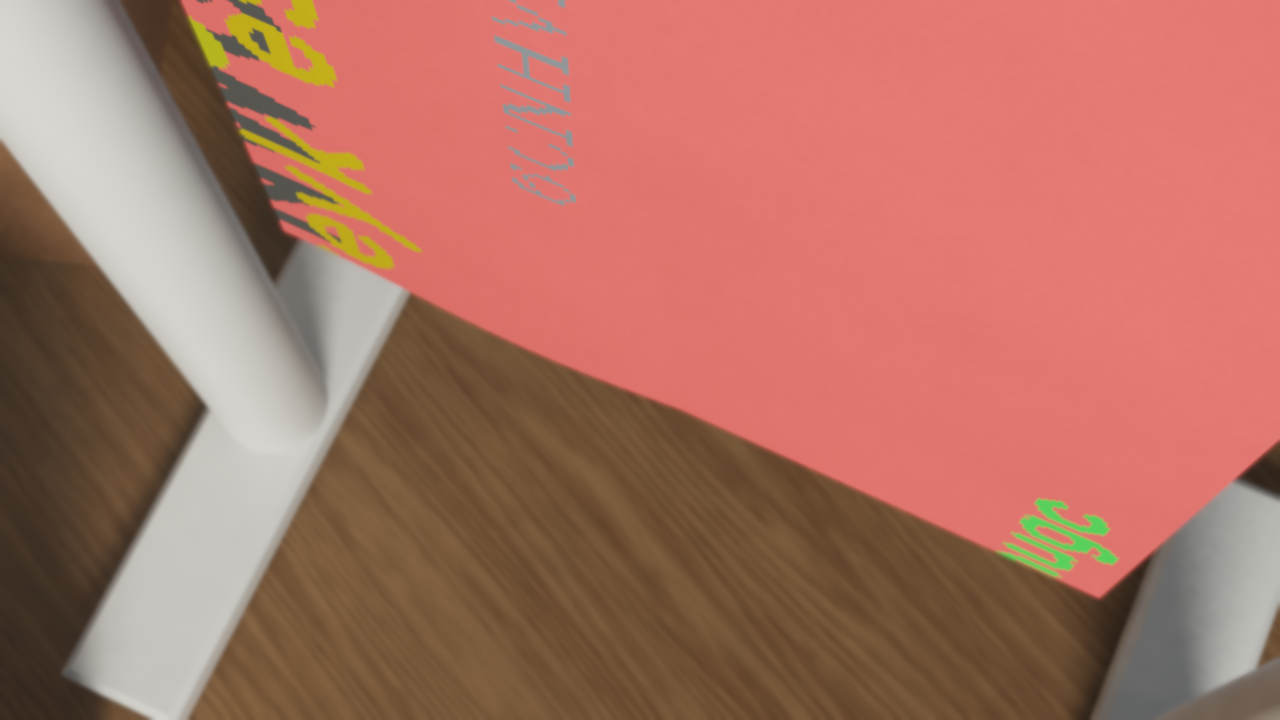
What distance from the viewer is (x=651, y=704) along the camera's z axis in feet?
1.493

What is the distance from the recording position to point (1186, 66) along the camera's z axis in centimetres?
12.6

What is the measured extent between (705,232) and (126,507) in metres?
0.317

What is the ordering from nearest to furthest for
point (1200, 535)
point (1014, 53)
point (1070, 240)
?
1. point (1014, 53)
2. point (1070, 240)
3. point (1200, 535)

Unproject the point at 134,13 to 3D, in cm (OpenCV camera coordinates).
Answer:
(-12.8, -8.8, 47.9)

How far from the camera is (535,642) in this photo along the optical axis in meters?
0.460

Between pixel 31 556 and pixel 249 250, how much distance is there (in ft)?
0.451

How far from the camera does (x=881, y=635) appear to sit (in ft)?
1.509

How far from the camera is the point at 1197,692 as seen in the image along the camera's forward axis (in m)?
0.444

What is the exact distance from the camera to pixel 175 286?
35.0cm

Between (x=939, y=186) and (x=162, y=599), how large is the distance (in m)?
0.333

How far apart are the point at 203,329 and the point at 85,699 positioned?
129mm

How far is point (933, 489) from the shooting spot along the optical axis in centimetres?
22.8

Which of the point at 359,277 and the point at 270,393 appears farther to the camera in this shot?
the point at 359,277

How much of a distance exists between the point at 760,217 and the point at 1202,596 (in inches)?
12.08

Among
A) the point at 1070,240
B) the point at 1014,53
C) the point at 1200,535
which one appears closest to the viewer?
the point at 1014,53

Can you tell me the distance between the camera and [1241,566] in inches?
17.83

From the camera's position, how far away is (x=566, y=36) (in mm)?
162

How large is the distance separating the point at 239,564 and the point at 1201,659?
229 millimetres

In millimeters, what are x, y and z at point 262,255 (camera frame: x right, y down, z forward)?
(-98, -27, 490)

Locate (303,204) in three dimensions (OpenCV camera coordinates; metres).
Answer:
(-0.042, -0.020, 0.238)
